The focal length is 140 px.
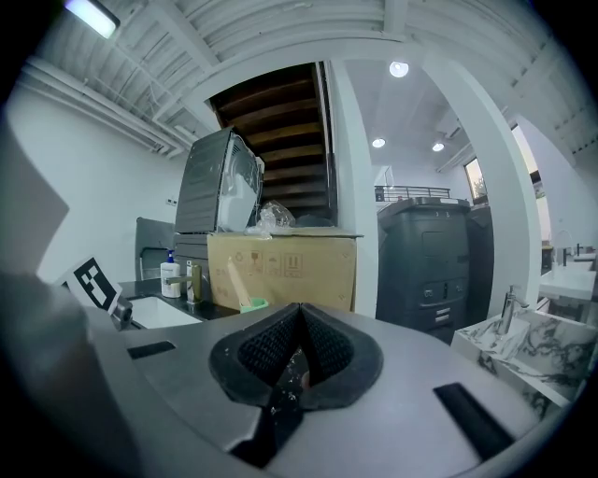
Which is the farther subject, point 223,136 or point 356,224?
point 223,136

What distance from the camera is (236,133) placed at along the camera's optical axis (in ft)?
3.102

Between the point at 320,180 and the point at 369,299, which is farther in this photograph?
the point at 320,180

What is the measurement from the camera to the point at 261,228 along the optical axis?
53.5 centimetres

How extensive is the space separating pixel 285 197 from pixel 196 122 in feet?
6.240

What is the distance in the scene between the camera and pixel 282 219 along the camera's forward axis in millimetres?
574

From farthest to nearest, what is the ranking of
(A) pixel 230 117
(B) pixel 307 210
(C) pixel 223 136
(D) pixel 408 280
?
1. (B) pixel 307 210
2. (A) pixel 230 117
3. (C) pixel 223 136
4. (D) pixel 408 280

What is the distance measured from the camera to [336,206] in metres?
2.350

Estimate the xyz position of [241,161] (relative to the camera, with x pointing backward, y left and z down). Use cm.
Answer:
(-102.9, 47.9, -60.4)

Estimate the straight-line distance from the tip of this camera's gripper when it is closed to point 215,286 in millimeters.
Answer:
508

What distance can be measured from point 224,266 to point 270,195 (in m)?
1.978

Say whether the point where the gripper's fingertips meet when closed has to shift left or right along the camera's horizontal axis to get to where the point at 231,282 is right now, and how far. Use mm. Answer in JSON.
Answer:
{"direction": "left", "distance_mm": 231}

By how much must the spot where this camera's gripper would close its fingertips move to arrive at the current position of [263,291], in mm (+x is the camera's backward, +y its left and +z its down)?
(-307, 105, 121)

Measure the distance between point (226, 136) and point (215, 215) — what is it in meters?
0.624

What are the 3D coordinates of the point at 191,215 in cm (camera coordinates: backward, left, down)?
(-87.2, 79.2, -15.0)

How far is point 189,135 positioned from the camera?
4.979ft

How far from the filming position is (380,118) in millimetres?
3065

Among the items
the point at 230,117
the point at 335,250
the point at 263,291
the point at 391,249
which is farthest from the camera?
the point at 230,117

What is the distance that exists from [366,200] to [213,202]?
0.901 meters

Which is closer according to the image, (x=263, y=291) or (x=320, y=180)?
(x=263, y=291)

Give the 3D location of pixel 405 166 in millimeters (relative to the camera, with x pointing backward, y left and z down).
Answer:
(-4465, -4164, -2726)

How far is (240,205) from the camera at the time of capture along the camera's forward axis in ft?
3.242

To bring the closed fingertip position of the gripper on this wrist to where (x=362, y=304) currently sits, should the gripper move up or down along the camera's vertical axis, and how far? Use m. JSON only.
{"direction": "down", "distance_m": 0.239}

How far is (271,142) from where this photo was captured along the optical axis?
1.600 meters

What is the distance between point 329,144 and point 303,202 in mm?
980

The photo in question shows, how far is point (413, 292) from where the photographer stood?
579 millimetres

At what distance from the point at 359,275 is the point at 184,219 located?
1.199m
